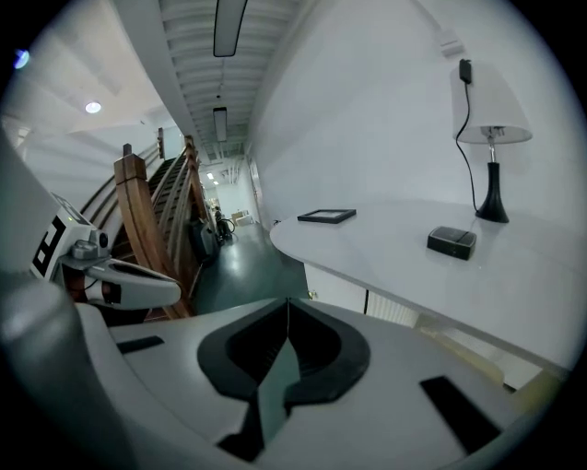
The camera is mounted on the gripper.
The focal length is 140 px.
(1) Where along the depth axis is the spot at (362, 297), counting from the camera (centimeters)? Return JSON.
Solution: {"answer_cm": 25.2}
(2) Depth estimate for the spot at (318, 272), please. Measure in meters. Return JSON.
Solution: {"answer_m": 0.316}
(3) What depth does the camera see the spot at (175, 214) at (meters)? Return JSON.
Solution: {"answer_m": 1.243}
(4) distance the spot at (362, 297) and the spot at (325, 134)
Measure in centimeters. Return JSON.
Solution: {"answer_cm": 100.0}
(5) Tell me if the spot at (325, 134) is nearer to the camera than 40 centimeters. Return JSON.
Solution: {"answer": false}
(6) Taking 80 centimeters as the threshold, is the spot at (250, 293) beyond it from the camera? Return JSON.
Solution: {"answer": true}
